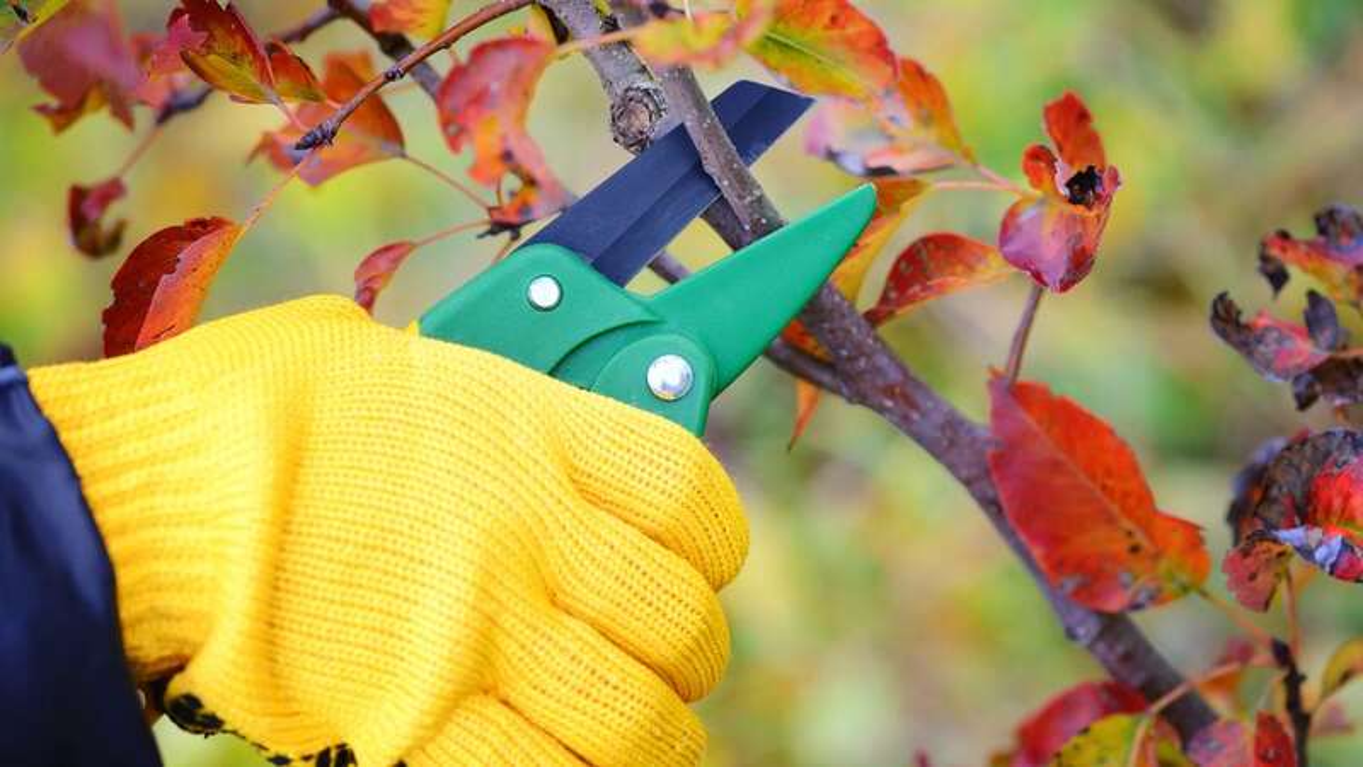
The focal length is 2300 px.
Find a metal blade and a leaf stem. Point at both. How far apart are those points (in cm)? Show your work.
Metal blade: pixel (665, 186), depth ≈ 43.0 cm
Leaf stem: pixel (1023, 333), depth ≈ 45.7 cm
Gap in the image plane ≈ 7.6 cm
Depth gap = 45.7 − 43.0 = 2.7 cm
Total distance = √(gap in the image plane² + depth gap²) = √(7.6² + 2.7²) = 8.1 cm
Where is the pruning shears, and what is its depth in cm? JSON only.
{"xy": [677, 321], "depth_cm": 43.6}
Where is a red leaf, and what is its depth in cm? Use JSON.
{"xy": [1086, 505], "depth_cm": 45.7}
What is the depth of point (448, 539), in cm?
40.6
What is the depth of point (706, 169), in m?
0.42
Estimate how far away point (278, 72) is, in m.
0.42
